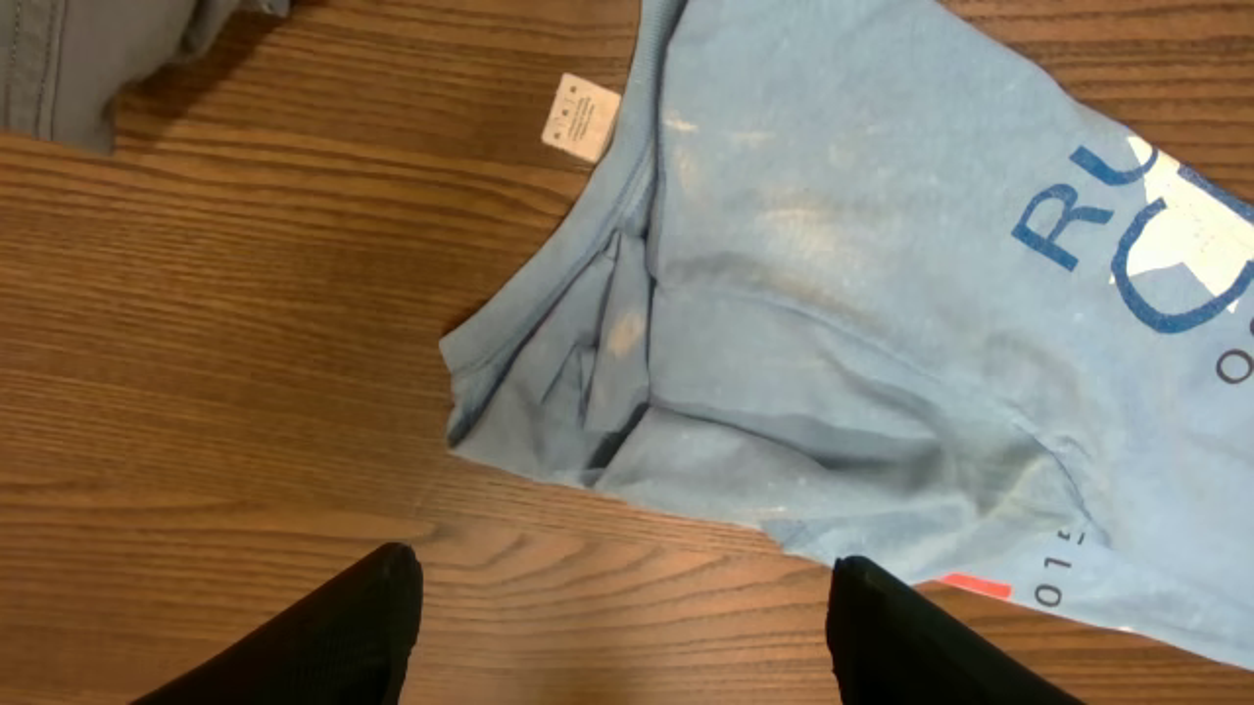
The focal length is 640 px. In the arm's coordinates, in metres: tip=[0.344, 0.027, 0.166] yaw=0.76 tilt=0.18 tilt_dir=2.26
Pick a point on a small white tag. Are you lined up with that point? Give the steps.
Small white tag: at (580, 116)
Spot straight below the gripper: (622, 319)
Gap right in the picture ≈ -0.017 m
Gap up in the picture ≈ 0.078 m
Picture right, in the arm's axes = (cos(yaw), sin(yaw)) = (cos(0.76), sin(0.76)) = (0.725, 0.689)
Picture up, in the arm's axes = (-sin(yaw), cos(yaw)) = (-0.689, 0.725)
Move = gap right · picture right + gap up · picture up = -0.017 · (0.725, 0.689) + 0.078 · (-0.689, 0.725) = (-0.066, 0.045) m
New position = tip + move = (0.344, 0.027) + (-0.066, 0.045) = (0.278, 0.072) m
Length of the move = √((-0.066)² + 0.045²) = 0.080 m
Lined up (within 0.02 m)? 0.080 ≥ 0.02, so no
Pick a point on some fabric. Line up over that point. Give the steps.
Fabric: at (865, 333)
Spot straight below the gripper: (622, 319)
Gap right in the picture ≈ 0.101 m
Gap up in the picture ≈ -0.005 m
Picture right, in the arm's axes = (cos(yaw), sin(yaw)) = (cos(0.76), sin(0.76)) = (0.725, 0.689)
Picture up, in the arm's axes = (-sin(yaw), cos(yaw)) = (-0.689, 0.725)
Move = gap right · picture right + gap up · picture up = 0.101 · (0.725, 0.689) + (-0.005) · (-0.689, 0.725) = (0.077, 0.066) m
New position = tip + move = (0.344, 0.027) + (0.077, 0.066) = (0.421, 0.093) m
Length of the move = √(0.077² + 0.066²) = 0.101 m
Lined up already (within 0.02 m)? 0.101 ≥ 0.02, so no
